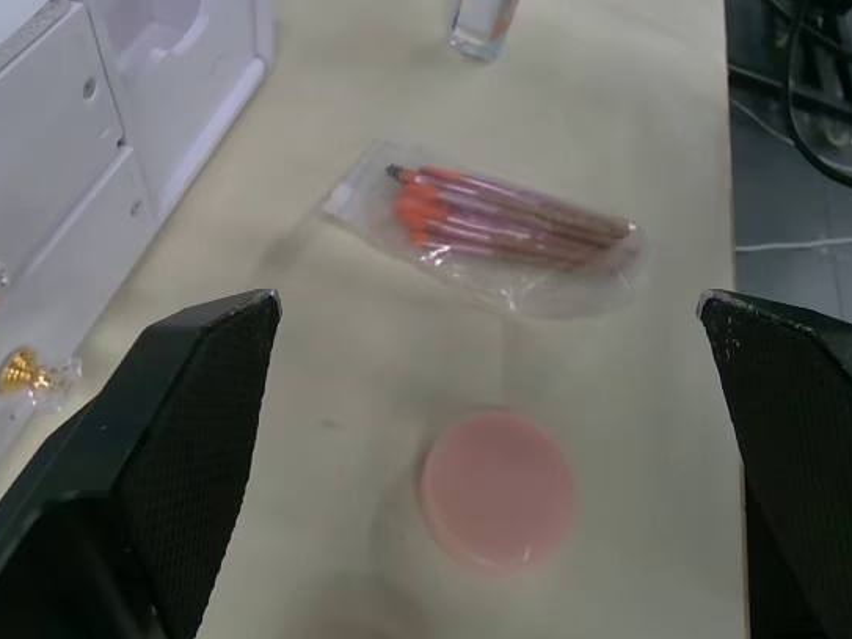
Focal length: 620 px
A gripper closing on the round pink sponge at (495, 479) needs an opening of about 5.4 cm.
The round pink sponge at (495, 479) lies at roughly 21.9 cm from the camera.
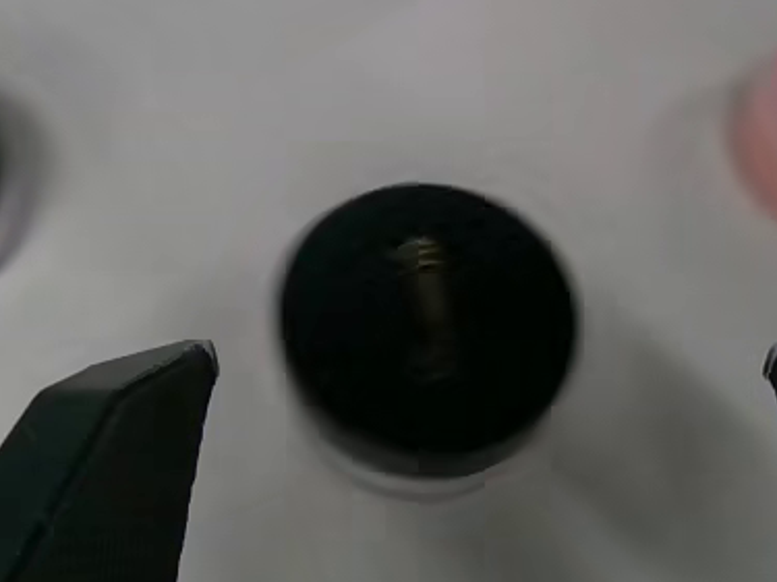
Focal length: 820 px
A gripper closing on the compact at (425, 301) needs an opening of about 5.1 cm.
The compact at (425, 301) lies at roughly 13.7 cm from the camera.
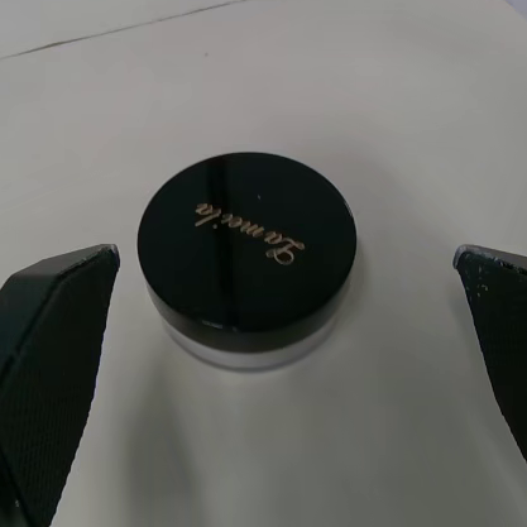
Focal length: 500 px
A gripper closing on the round black compact at (247, 236) needs an opening of about 4.9 cm.
The round black compact at (247, 236) lies at roughly 11.5 cm from the camera.
